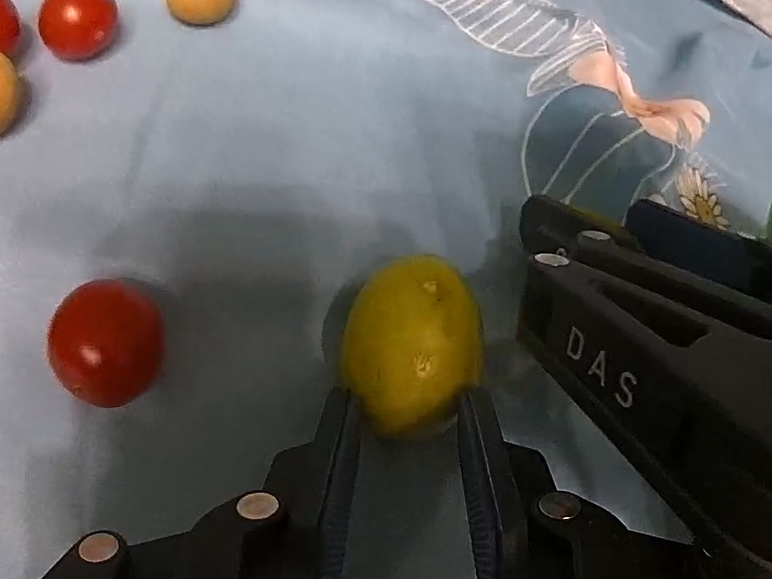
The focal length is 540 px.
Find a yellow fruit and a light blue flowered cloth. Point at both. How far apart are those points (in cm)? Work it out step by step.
Yellow fruit: pixel (409, 351), depth ≈ 11.9 cm
Light blue flowered cloth: pixel (443, 40), depth ≈ 21.4 cm
Offset in the image plane ≈ 11.6 cm
Depth offset = 21.4 - 11.9 = 9.5 cm
Total distance = √(offset in the image plane² + depth offset²) = √(11.6² + 9.5²) = 15.0 cm
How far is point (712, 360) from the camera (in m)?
0.066
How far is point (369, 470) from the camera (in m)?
0.130
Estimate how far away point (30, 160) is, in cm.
12.2
